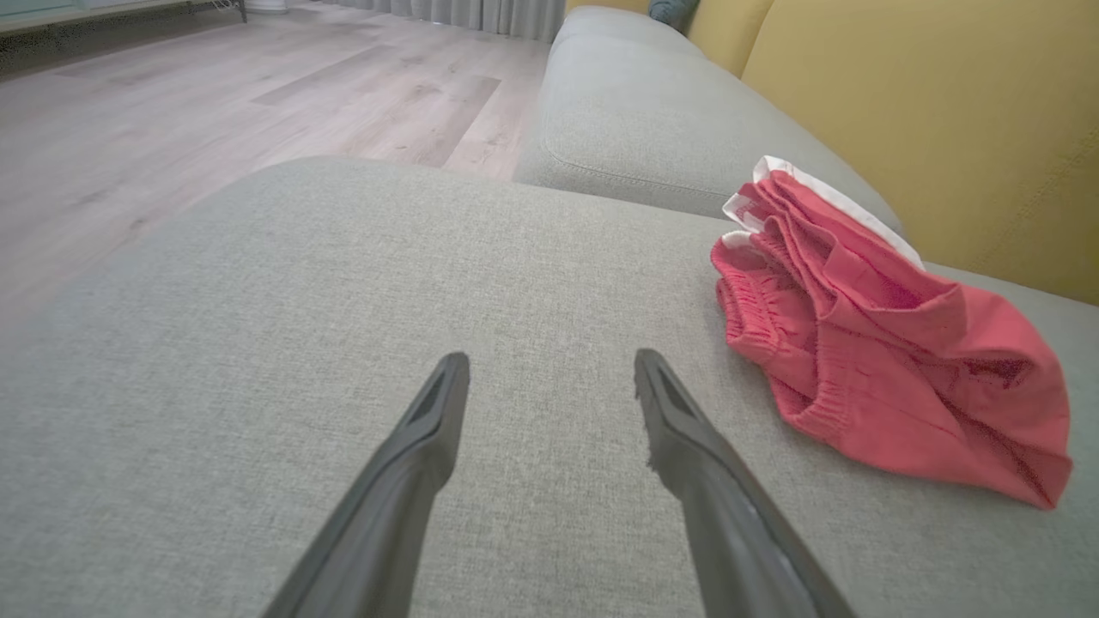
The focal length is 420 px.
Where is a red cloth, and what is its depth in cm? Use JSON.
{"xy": [910, 366], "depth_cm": 17.2}
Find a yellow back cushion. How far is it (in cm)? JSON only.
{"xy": [940, 87], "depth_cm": 59.4}
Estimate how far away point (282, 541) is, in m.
0.135
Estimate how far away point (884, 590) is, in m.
0.148
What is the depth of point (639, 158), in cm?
54.2
